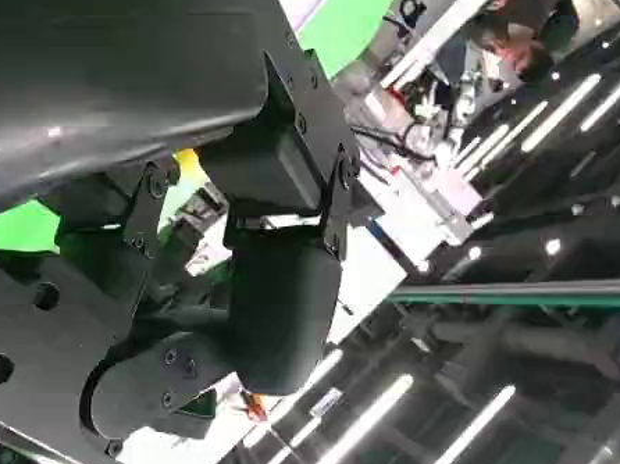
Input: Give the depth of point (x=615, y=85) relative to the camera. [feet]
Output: 16.9
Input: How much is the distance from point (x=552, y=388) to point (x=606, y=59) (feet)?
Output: 10.9
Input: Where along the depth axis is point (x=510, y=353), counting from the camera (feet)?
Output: 14.3
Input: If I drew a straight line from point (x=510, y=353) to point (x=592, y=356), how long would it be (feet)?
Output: 2.5
